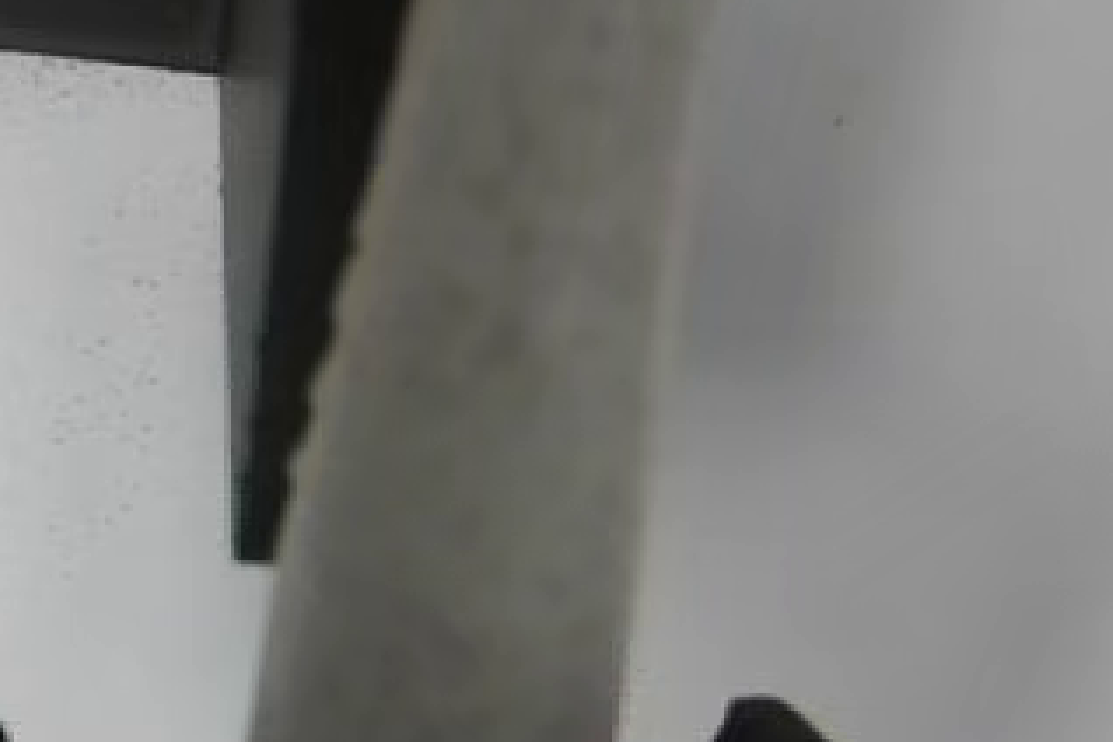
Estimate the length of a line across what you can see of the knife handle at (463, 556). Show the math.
True size ≈ 1.6 cm
Endpoints: (285, 528), (630, 583)
Size in the image = √((630 − 285)² + (583 − 528)²) = 349 px
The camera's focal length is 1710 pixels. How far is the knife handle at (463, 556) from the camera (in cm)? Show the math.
Distance = focal length × true size / size in the image = 1710 × 1.6 / 349 = 7.8 cm
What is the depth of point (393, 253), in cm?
7.4
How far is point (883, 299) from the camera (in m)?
0.231
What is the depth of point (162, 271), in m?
0.218
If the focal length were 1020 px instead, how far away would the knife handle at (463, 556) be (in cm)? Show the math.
Distance = focal length × true size / size in the image = 1020 × 1.6 / 349 = 4.7 cm
